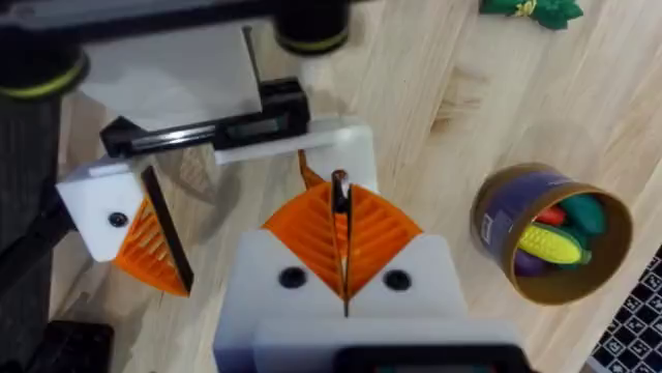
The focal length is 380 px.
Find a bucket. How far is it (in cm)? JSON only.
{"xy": [528, 187], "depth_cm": 40.5}
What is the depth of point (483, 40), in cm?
39.4
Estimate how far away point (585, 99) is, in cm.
44.1
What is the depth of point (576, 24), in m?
0.41
